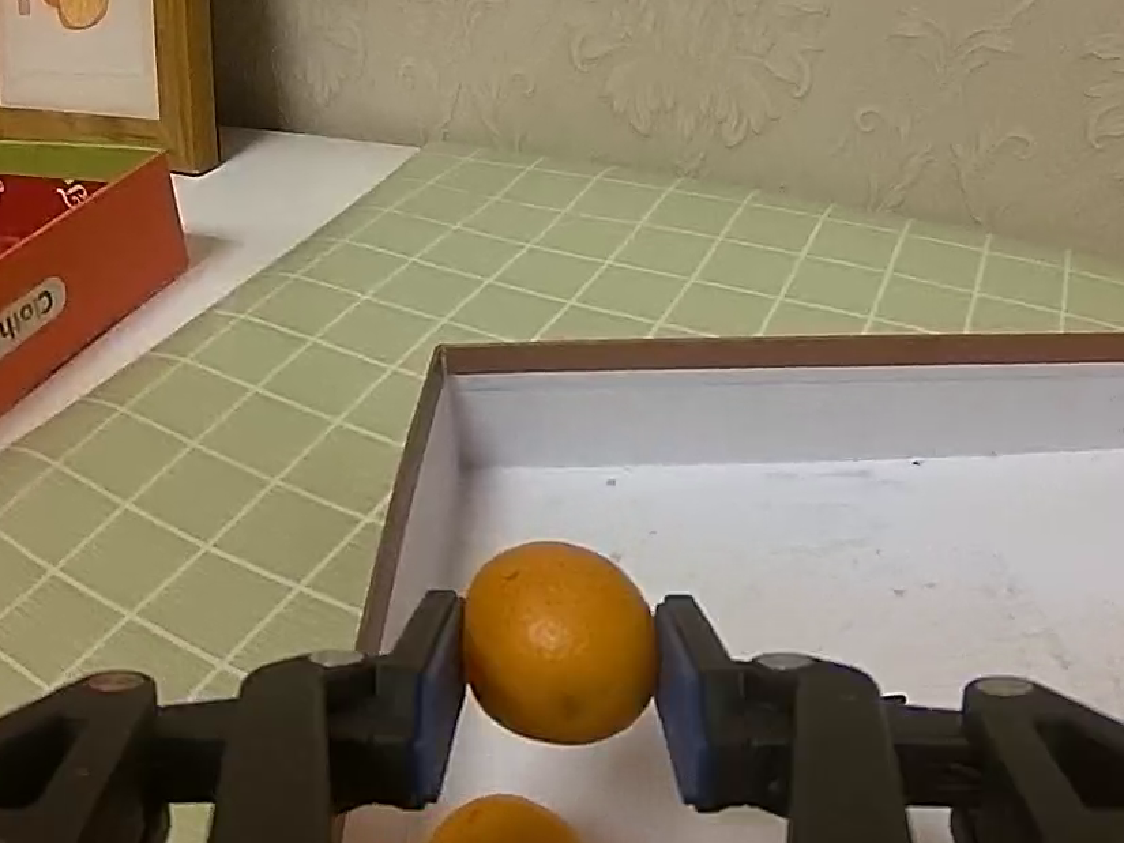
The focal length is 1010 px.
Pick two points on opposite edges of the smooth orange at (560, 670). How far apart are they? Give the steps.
Actual span ≈ 3.0 cm
Edges: (560, 542), (560, 742)
Span in the image = 742 - 542 = 200 px
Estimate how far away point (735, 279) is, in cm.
40.7
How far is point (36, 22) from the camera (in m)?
0.582
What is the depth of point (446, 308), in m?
0.400
